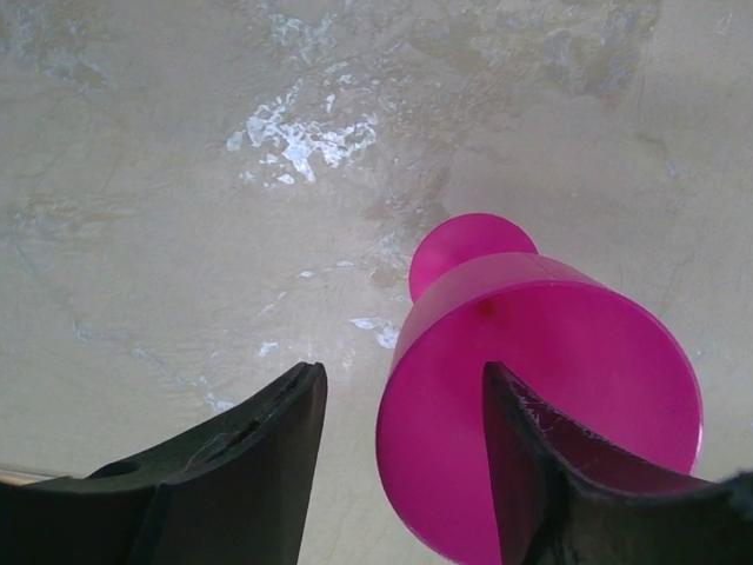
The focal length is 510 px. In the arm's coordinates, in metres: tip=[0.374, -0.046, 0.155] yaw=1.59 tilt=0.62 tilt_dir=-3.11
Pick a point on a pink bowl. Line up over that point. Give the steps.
Pink bowl: pixel (565, 353)
Going straight down, the gripper lands at: (402, 372)
Error right in the picture ≈ 0.051 m
Error up in the picture ≈ 0.001 m
Picture right, in the arm's axes = (cos(yaw), sin(yaw)) = (cos(1.59), sin(1.59)) = (-0.019, 1.000)
Picture up, in the arm's axes = (-sin(yaw), cos(yaw)) = (-1.000, -0.019)
Move = error right × picture right + error up × picture up = 0.051 × (-0.019, 1.000) + 0.001 × (-1.000, -0.019) = (-0.002, 0.051) m
Goal = tip + move = (0.374, -0.046) + (-0.002, 0.051) = (0.372, 0.005) m
Length of the move = √((-0.002)² + 0.051²) = 0.051 m
Lined up to begin with (within 0.02 m)? 0.051 ≥ 0.02, so no
